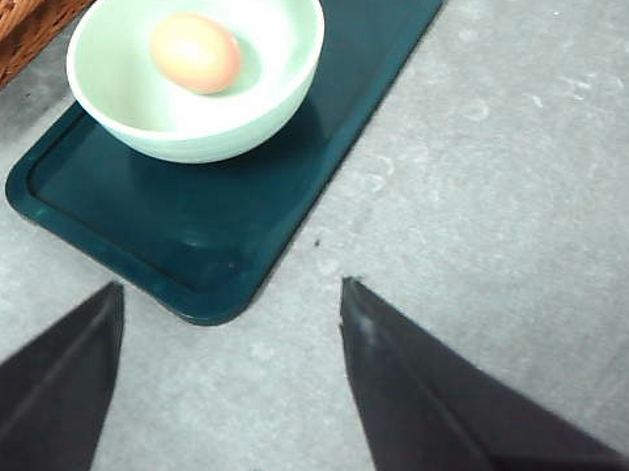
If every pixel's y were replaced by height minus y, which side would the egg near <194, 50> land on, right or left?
left

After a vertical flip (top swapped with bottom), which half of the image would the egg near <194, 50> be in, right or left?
left

